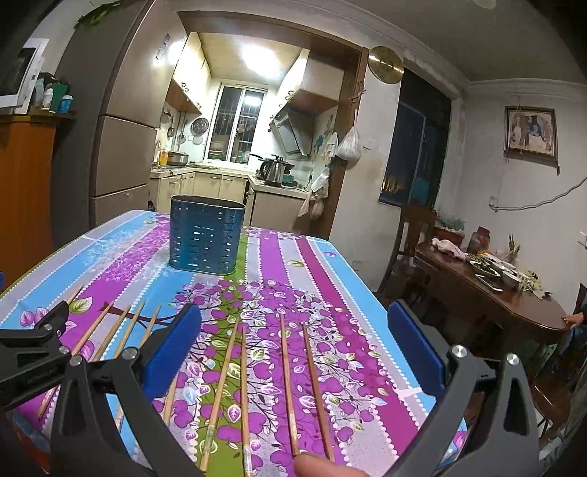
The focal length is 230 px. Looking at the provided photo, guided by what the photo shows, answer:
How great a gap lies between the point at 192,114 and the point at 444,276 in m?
3.764

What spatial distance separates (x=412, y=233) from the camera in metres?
1.857

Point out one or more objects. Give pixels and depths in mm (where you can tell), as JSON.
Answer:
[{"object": "wooden dining table", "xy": [492, 294]}, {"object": "chair", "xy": [415, 235], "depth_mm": 1861}]

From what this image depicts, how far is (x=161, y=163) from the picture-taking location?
250.4 cm

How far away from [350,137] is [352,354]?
1.503 meters

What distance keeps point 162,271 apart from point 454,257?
1.313m

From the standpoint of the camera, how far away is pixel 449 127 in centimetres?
177.3

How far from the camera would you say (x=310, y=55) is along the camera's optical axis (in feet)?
4.675

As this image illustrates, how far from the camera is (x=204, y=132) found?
10.036 feet

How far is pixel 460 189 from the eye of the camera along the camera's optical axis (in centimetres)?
181.0

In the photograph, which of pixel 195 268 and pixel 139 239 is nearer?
pixel 195 268

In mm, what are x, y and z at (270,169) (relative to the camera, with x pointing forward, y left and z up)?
(1870, 214, 632)

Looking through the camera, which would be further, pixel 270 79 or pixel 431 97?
pixel 270 79

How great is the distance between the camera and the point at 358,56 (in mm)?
1285

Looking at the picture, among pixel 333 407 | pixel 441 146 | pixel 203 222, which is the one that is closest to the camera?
pixel 333 407

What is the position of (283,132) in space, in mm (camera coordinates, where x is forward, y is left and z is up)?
(2627, 142, 1409)

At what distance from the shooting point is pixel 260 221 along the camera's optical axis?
1849 mm

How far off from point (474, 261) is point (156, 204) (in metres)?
2.250
